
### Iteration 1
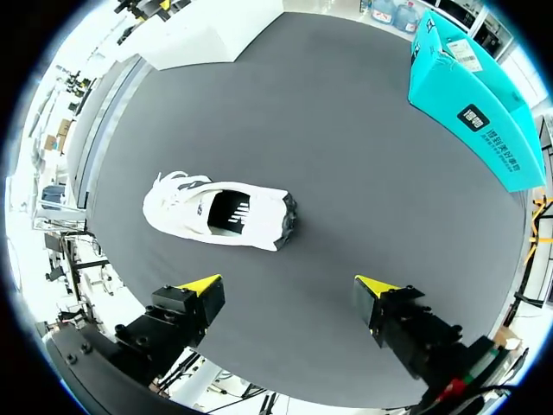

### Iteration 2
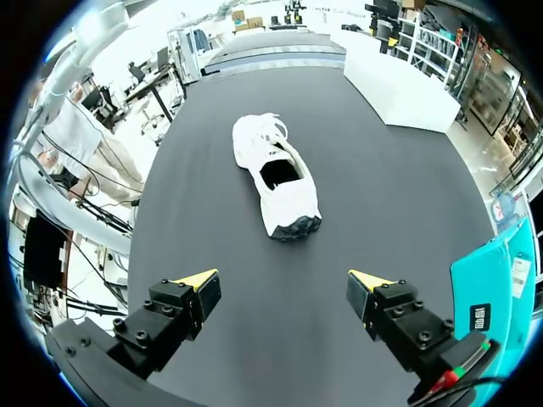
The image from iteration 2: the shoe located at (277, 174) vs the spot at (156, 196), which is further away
The more distant is the spot at (156, 196).

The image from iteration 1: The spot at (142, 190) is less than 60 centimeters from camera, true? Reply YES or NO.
YES

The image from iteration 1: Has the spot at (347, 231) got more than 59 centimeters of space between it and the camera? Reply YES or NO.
NO

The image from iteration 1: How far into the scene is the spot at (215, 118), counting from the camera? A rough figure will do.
Looks like 31 centimeters.

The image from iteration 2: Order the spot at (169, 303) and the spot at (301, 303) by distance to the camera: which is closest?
It looks like the spot at (169, 303) is nearer.

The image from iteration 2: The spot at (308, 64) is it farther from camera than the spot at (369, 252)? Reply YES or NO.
YES

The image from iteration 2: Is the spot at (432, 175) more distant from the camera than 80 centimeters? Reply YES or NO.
NO

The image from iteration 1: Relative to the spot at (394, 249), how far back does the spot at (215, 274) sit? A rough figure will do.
4 centimeters farther.

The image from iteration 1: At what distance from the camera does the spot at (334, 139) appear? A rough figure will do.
Roughly 27 centimeters from the viewpoint.

